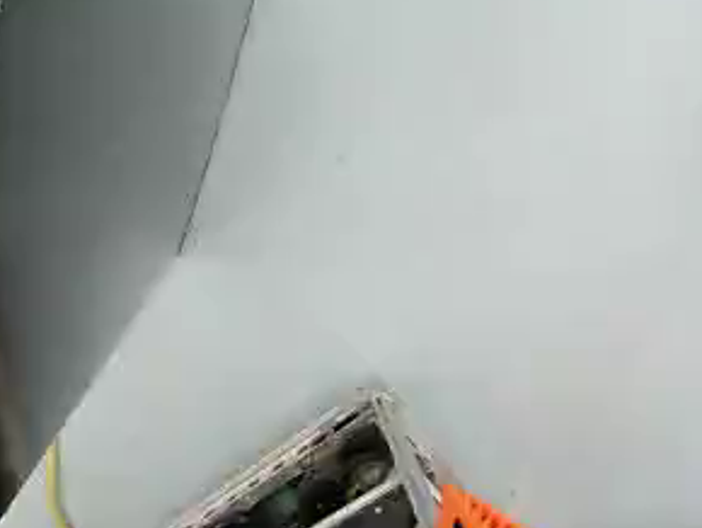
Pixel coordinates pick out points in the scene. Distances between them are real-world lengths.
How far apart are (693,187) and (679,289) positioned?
147 mm

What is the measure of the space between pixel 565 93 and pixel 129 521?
0.97m

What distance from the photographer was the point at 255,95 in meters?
0.85

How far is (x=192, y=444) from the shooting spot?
3.111 feet

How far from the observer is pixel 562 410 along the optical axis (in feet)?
3.38

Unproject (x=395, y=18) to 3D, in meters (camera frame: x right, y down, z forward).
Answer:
(0.047, -0.314, 0.864)

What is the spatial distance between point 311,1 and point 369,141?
19.5 cm

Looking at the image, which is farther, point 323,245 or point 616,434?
point 616,434

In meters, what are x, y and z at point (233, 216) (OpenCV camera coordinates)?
(-0.176, -0.071, 0.878)

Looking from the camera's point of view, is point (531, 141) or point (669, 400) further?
point (669, 400)

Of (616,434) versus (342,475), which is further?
(616,434)

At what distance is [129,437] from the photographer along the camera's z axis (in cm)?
92.8

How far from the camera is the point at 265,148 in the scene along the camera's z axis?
0.87 meters

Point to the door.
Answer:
[61,59]

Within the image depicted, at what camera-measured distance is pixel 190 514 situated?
931 millimetres

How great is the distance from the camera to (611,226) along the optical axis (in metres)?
0.97

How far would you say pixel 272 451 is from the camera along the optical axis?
924mm

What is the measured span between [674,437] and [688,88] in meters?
0.54
